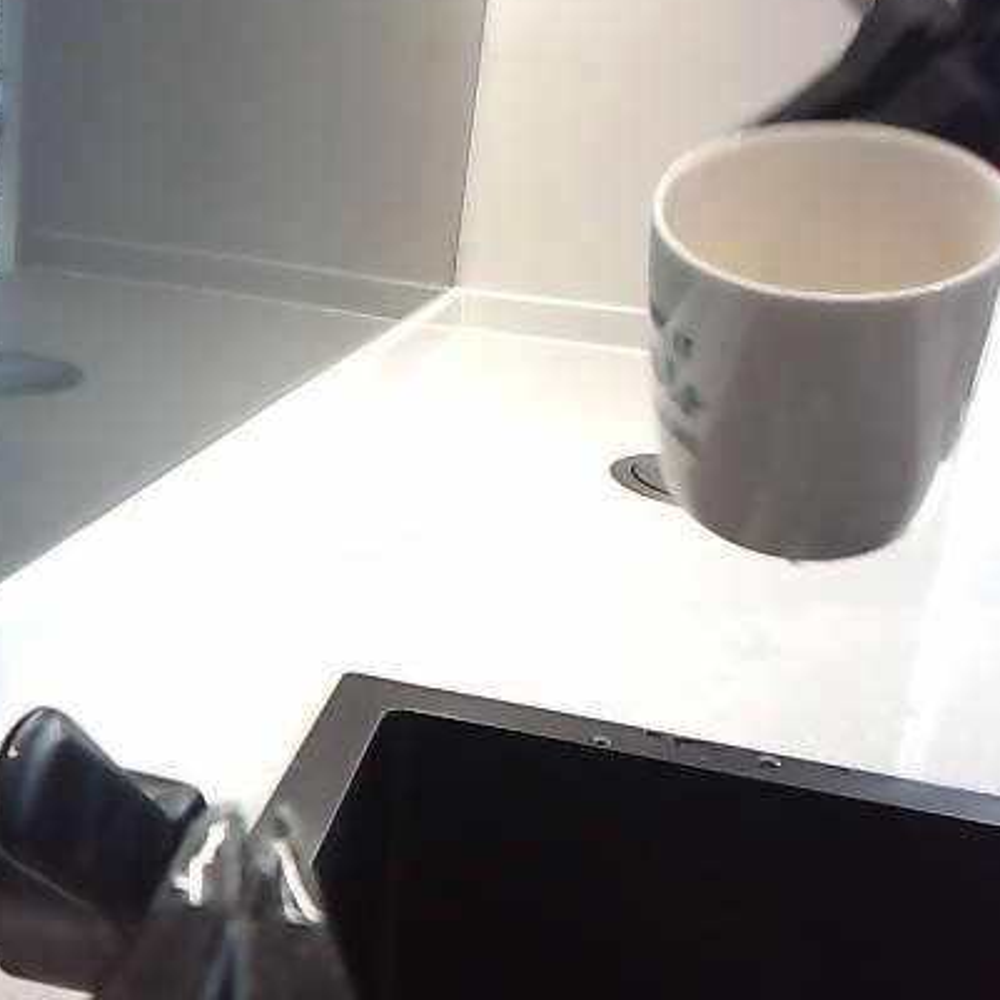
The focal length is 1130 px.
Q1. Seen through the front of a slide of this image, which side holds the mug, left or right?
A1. right

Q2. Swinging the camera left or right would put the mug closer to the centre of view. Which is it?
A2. right

